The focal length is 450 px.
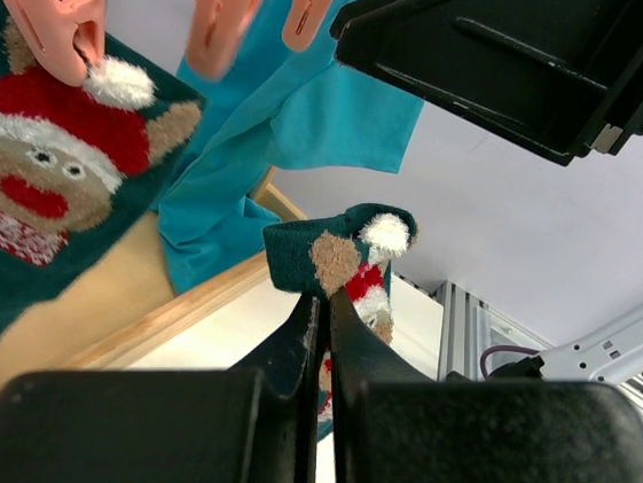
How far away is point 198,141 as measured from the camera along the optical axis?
58.9cm

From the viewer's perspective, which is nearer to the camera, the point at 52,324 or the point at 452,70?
the point at 452,70

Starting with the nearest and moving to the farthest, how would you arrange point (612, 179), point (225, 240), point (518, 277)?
1. point (225, 240)
2. point (612, 179)
3. point (518, 277)

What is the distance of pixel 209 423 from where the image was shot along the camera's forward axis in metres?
0.032

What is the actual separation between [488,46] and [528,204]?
60.9 centimetres

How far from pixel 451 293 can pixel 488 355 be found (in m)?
0.197

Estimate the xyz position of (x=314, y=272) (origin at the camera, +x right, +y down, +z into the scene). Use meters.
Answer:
(-0.002, 0.009, 0.132)

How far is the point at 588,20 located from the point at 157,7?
0.705 meters

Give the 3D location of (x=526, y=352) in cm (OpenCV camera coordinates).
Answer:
(26.4, 14.3, 57.2)

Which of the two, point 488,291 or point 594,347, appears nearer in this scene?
point 594,347

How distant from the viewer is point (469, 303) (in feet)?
2.520

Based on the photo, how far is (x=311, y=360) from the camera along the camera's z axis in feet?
0.290

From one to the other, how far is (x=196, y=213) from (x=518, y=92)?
45.5cm

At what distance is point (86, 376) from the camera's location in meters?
0.035

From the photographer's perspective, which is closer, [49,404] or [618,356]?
[49,404]

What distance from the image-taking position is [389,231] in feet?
0.486

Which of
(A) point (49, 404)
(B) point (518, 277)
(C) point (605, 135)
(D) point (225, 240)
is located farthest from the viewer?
(B) point (518, 277)

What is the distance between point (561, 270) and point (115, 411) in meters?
0.799

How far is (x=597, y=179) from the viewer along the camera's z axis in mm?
636

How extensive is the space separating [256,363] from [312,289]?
0.052m

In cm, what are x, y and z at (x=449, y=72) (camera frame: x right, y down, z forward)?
(4.0, -5.3, 13.8)

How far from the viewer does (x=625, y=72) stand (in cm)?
12.5

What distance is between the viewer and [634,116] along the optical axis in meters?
0.134
